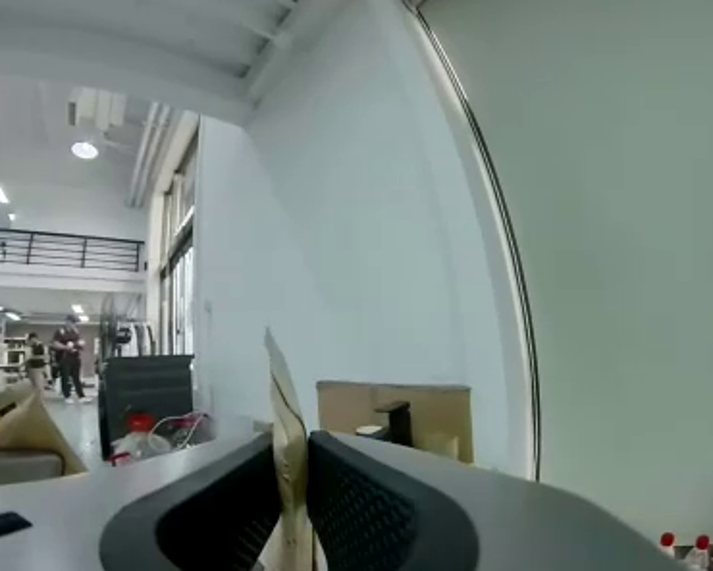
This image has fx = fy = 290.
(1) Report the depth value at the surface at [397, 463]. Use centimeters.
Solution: It's roughly 8.1 centimeters from the lens.
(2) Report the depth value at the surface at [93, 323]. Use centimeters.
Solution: It's roughly 406.8 centimeters from the lens.
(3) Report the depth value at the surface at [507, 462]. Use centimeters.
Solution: It's roughly 60.3 centimeters from the lens.
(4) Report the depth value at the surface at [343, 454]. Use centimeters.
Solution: It's roughly 8.6 centimeters from the lens.
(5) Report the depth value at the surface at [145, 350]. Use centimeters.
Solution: It's roughly 442.0 centimeters from the lens.
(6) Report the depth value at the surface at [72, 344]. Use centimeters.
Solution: It's roughly 369.5 centimeters from the lens.
